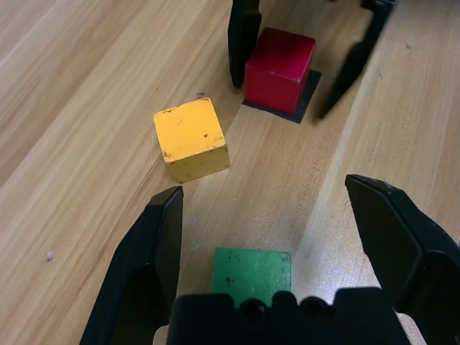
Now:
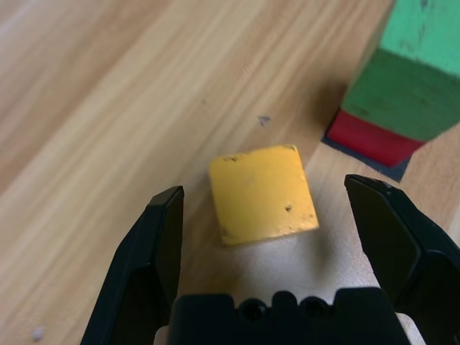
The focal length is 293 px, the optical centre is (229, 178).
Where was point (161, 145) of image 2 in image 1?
[128, 121]
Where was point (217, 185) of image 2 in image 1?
[159, 128]
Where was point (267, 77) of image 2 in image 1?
[201, 66]
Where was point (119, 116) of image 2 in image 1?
[97, 106]
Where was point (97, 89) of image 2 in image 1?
[79, 90]
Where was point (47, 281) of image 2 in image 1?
[53, 221]
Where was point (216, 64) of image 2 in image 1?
[164, 62]
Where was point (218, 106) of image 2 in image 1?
[167, 90]
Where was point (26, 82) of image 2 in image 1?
[27, 93]
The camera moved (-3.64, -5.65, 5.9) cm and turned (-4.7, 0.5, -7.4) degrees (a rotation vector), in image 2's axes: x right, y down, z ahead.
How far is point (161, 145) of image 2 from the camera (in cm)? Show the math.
Match in image 1: (128, 121)
Lens distortion: small
Without the rotation = (128, 121) rotated by (4.7, -0.5, 7.4) degrees = (133, 82)
Parallax in y = 82 - 145 = -63 px
Pixels from centre = 82 - 178 = -96 px
Depth = (focal length * move down - pixels from centre * move ahead) / parallax = (293 * (-5.65) - (-96) * 5.9) / (-63) = (-1655.45 - (-566.4)) / (-63) = -1089.05 / (-63) = 17.3 cm
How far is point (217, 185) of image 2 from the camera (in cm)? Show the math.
Match in image 1: (159, 128)
Lens distortion: small
Without the rotation = (159, 128) rotated by (4.7, -0.5, 7.4) degrees = (164, 94)
Parallax in y = 94 - 185 = -91 px
Pixels from centre = 94 - 178 = -84 px
Depth = (focal length * move down - pixels from centre * move ahead) / parallax = (293 * (-5.65) - (-84) * 5.9) / (-91) = (-1655.45 - (-495.6)) / (-91) = -1159.85 / (-91) = 12.7 cm
